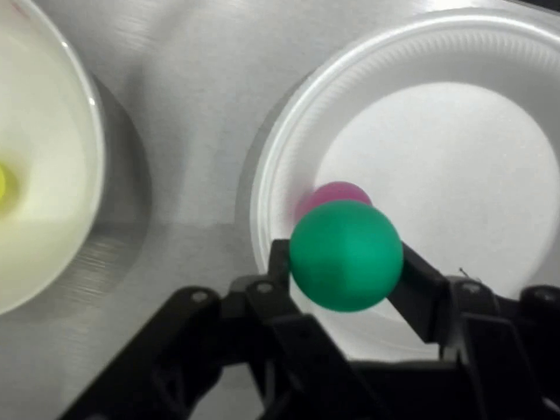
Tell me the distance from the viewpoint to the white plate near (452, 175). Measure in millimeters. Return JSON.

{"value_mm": 274}

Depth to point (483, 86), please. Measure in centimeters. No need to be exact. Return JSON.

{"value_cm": 26}

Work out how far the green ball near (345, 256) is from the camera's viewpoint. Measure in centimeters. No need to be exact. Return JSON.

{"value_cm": 15}

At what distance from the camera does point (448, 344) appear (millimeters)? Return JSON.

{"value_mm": 103}

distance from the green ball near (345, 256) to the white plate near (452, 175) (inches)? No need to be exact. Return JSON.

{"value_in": 6}

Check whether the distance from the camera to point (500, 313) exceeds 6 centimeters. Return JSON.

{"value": true}

